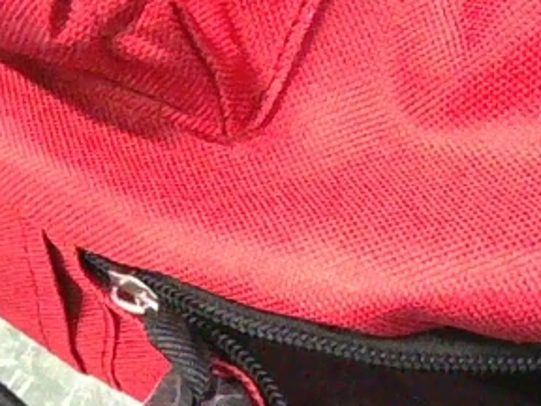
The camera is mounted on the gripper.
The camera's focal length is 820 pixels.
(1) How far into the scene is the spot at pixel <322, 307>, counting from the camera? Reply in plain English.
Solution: Roughly 156 mm from the viewpoint.
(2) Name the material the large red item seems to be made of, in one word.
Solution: Fabric
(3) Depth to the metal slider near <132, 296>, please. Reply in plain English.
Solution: The depth is 190 mm.
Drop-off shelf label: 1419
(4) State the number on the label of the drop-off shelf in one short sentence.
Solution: The drop-off shelf label is 1419.
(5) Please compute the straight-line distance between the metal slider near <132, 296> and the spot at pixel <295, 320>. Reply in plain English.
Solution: roughly 46 mm
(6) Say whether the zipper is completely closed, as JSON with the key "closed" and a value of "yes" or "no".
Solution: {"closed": "no"}
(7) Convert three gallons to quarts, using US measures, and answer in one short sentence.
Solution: Three US gallons is 12 quarts.
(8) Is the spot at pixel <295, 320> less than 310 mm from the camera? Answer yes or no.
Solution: yes
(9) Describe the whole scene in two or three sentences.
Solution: A close-up shows red woven fabric, apparently part of a bag, with folds and stitched seams. A black zipper runs along the lower part, partly open onto a dark interior, with a shiny metal slider and a dark pull at its left end. A pale greenish-grey surface shows in the bottom left corner.
